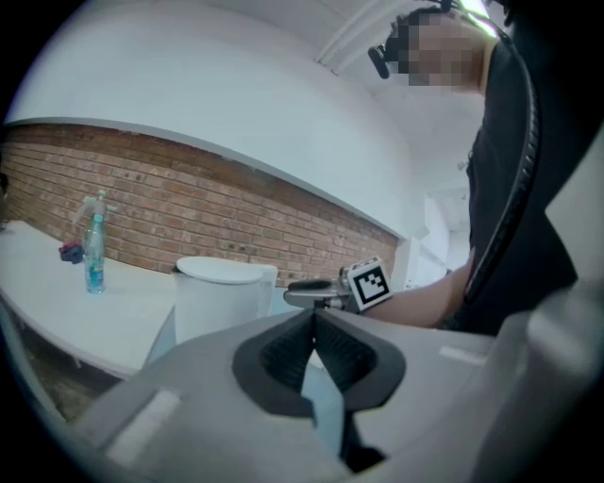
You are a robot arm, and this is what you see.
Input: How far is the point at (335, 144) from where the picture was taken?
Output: About 93.2 centimetres.
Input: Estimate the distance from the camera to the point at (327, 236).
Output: About 107.4 centimetres.
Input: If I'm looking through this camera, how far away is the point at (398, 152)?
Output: About 155.3 centimetres.
